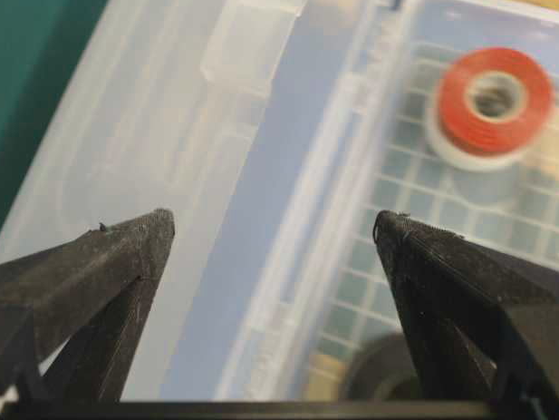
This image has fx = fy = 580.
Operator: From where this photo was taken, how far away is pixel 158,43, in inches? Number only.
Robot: 13.7
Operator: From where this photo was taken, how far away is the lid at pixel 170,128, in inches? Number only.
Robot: 14.2
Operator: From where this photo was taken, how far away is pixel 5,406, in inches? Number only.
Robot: 3.4
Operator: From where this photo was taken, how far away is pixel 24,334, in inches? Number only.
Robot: 3.5
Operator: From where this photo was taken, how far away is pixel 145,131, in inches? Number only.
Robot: 14.0
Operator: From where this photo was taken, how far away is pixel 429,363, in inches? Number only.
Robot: 5.1
